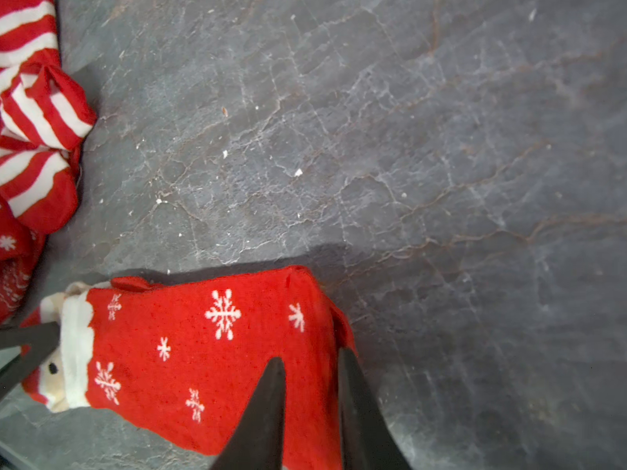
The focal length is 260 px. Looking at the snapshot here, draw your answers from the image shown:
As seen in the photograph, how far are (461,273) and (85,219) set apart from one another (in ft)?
0.931

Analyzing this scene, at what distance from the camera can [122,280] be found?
0.181 meters

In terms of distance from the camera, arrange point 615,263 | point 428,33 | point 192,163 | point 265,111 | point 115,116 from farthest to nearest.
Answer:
point 115,116
point 192,163
point 265,111
point 428,33
point 615,263

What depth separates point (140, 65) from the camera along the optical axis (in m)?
0.199

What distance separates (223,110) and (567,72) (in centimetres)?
16.4

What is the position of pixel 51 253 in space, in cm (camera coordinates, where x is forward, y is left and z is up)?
(24.6, 25.2, -1.6)

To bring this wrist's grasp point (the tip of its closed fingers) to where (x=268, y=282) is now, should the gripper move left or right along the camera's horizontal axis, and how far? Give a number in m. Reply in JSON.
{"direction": "left", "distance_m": 0.019}

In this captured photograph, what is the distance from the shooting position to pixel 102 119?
0.715 ft

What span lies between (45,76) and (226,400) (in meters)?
0.270

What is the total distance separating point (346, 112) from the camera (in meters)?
0.130

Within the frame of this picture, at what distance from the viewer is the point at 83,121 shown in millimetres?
214

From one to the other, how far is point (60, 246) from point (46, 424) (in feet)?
0.489

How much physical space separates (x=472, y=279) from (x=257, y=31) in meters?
0.169

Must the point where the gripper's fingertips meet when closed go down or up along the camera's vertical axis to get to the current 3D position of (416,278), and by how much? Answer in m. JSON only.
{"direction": "up", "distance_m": 0.031}

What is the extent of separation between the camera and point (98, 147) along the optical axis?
0.719 ft

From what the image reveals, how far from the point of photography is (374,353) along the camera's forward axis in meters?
0.121

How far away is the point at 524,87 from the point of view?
101 millimetres

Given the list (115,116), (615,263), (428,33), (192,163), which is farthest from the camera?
(115,116)

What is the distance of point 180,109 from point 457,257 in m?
0.188

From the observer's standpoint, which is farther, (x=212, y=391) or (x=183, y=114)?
(x=183, y=114)

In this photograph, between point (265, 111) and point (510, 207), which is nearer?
point (510, 207)

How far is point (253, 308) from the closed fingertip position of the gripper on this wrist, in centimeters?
4.1

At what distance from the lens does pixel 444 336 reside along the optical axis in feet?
0.360

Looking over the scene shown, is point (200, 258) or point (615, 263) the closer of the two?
point (615, 263)

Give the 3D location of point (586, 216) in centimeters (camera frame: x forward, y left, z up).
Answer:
(9.4, -9.5, 0.6)

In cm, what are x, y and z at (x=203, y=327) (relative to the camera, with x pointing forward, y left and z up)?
(13.3, 5.6, -4.3)

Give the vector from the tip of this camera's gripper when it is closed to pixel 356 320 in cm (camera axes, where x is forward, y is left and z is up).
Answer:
(2.8, -2.2, 1.1)
